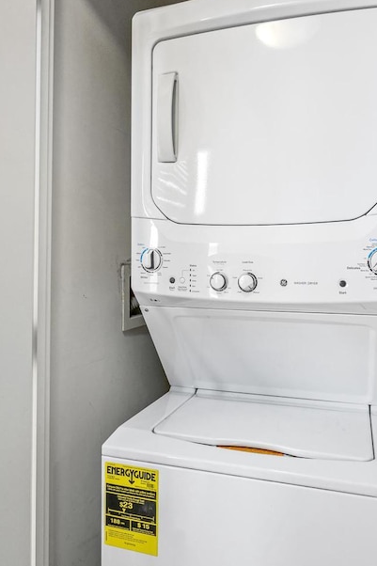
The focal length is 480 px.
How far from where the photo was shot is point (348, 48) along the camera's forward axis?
113 centimetres

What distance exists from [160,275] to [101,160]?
0.49 m

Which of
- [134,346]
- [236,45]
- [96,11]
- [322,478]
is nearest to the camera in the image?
[322,478]

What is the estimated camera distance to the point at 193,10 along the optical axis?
127 centimetres

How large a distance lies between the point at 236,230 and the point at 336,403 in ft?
1.90

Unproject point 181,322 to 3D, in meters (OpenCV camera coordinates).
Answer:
(-0.02, 0.12, 1.40)

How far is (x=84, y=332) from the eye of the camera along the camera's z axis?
4.84 ft

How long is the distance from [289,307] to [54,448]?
0.75 metres

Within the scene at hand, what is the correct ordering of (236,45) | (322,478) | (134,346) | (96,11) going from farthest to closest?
1. (134,346)
2. (96,11)
3. (236,45)
4. (322,478)

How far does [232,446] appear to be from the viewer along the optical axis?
1.16m

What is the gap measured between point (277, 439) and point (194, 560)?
0.33 metres

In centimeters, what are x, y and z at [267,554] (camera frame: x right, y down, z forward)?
(17, 58, 103)

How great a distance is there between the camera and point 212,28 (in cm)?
128

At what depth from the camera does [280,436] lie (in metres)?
1.15

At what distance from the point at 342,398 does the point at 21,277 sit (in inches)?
36.3

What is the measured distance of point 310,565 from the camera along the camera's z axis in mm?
996

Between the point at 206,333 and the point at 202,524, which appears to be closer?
the point at 202,524

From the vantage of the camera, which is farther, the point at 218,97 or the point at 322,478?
the point at 218,97

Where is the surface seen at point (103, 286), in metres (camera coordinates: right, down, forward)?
(-0.28, 0.01, 1.59)

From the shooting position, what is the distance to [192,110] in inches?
51.3

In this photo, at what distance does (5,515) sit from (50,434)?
295 mm

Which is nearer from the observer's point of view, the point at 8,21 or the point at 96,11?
the point at 8,21

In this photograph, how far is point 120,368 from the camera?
5.54 feet
